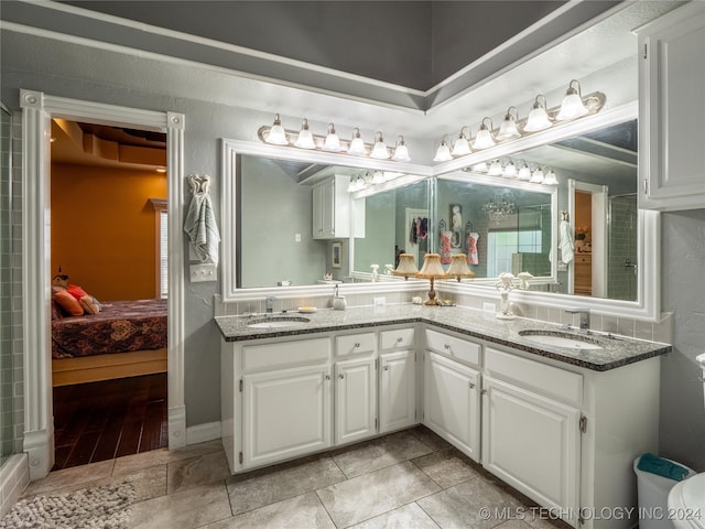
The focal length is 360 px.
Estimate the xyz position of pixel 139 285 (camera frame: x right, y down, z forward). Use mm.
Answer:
(-3399, 343, 5699)

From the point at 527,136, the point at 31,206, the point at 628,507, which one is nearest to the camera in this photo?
the point at 628,507

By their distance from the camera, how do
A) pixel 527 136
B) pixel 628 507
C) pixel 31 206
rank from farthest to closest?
pixel 527 136
pixel 31 206
pixel 628 507

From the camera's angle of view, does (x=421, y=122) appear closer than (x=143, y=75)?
No

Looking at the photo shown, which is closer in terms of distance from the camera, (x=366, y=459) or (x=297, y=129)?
(x=366, y=459)

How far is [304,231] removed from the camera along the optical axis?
109 inches

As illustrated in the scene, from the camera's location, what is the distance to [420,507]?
1.80 meters

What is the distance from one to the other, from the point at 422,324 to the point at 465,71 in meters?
1.67

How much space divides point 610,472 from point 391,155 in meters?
2.44

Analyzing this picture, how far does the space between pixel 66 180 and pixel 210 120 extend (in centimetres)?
428

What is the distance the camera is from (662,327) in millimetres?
1753

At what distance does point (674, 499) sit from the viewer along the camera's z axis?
119 cm

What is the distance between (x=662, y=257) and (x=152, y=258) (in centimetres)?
622

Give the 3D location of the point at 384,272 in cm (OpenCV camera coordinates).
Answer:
(29, 7, 318)

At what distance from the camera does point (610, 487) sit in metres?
1.56

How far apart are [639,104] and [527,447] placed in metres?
1.70

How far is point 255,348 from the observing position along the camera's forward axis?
2.00m

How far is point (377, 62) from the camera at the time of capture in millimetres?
2459

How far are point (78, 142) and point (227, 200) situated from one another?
10.4 feet

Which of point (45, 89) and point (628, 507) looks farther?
point (45, 89)

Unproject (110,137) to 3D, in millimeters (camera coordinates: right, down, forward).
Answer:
(-3264, -1717, 4824)

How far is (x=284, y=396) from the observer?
2.08m

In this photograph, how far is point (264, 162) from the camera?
103 inches
